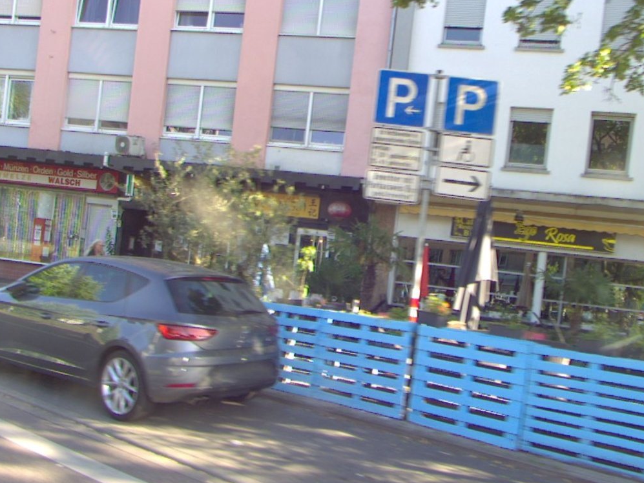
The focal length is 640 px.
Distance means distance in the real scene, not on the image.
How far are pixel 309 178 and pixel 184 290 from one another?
10.2 m

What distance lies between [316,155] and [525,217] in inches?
228

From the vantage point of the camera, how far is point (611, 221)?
14906mm

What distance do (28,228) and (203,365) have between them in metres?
16.7

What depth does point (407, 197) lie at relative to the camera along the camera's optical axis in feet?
23.2

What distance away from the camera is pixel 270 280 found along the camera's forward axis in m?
8.47

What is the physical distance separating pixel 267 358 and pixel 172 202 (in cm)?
393

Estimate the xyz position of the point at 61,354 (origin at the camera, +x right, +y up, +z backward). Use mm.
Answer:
(-2573, -1085, -6385)

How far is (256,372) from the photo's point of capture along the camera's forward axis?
20.4ft

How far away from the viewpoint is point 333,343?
731 cm

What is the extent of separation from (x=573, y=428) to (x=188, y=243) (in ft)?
19.5

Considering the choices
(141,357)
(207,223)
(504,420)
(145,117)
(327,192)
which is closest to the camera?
(141,357)

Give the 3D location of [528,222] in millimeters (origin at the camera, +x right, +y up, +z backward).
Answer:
(5064, 436, -15409)

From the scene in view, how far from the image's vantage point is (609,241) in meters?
15.1

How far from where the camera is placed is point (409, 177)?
7103 millimetres

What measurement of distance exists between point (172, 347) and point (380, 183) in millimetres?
2885

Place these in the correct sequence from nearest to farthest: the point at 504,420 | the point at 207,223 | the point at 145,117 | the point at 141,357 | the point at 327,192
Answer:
the point at 141,357 → the point at 504,420 → the point at 207,223 → the point at 327,192 → the point at 145,117

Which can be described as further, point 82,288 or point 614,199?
point 614,199

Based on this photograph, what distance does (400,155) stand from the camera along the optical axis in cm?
715

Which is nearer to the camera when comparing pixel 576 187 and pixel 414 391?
pixel 414 391

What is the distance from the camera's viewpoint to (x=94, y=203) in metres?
19.1

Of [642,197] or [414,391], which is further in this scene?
[642,197]

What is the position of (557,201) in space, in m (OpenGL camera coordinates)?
(5.40, 0.88, -14.44)
